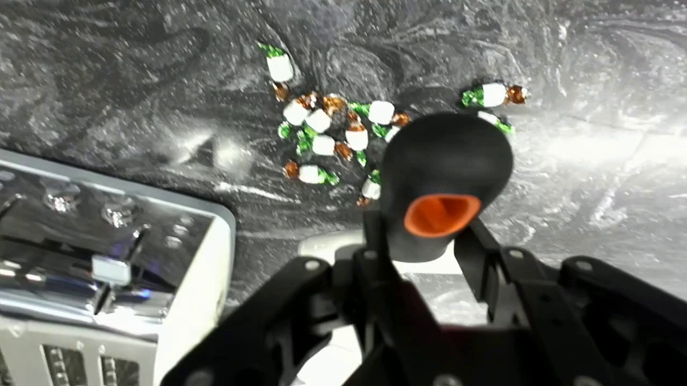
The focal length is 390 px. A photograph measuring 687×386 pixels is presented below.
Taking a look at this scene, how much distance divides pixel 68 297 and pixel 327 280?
34.4 centimetres

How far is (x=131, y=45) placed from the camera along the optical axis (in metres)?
0.36

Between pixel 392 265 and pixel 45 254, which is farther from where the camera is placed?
pixel 45 254

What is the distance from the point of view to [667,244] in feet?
1.55

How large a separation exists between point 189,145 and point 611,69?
415 millimetres

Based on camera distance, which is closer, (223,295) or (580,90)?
(580,90)

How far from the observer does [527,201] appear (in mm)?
447

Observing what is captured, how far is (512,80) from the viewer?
0.36 meters

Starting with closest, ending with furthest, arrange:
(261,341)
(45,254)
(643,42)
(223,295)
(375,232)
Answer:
1. (261,341)
2. (375,232)
3. (643,42)
4. (45,254)
5. (223,295)

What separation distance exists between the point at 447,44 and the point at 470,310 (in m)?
0.39

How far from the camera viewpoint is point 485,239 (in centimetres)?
14.0

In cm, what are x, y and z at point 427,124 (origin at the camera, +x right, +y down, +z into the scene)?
(2.4, -2.1, 11.7)

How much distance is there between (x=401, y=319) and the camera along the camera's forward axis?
0.294 ft

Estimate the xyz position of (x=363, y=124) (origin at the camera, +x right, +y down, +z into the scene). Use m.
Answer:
(0.017, -0.069, 0.393)

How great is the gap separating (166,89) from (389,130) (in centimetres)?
22.3

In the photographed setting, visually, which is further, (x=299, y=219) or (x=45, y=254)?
(x=299, y=219)

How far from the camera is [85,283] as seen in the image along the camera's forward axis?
1.188 feet

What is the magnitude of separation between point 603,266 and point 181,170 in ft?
1.38

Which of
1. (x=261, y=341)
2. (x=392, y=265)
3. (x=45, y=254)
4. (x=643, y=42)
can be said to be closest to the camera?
(x=261, y=341)

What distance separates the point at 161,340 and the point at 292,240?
192 millimetres

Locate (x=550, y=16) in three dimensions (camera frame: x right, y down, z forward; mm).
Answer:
(171, -149, 330)

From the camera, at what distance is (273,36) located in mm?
350

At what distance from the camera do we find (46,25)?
356 mm
